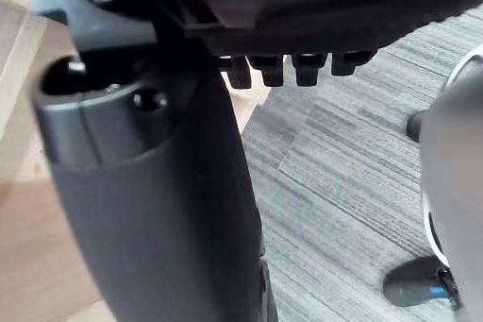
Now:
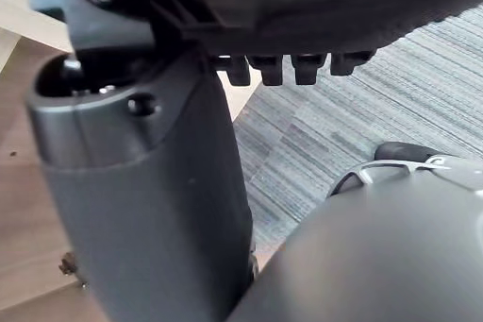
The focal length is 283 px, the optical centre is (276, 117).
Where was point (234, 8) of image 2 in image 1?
on the gripper
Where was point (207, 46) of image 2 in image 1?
on the gripper
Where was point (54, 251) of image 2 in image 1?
hidden
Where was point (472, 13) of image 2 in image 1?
out of view
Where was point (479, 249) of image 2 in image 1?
out of view
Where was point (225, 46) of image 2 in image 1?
on the gripper
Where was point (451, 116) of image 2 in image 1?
out of view
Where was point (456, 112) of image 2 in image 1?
out of view
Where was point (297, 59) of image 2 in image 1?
on the gripper
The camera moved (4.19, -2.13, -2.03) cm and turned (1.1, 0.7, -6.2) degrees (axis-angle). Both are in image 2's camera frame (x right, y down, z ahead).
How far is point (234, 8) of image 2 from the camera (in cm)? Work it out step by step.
Match in image 1: it moves with the camera, so can't triangulate
Depth by eye ≈ 5.4 cm
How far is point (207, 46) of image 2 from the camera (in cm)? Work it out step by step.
Match in image 1: it moves with the camera, so can't triangulate
Depth by eye ≈ 6.8 cm
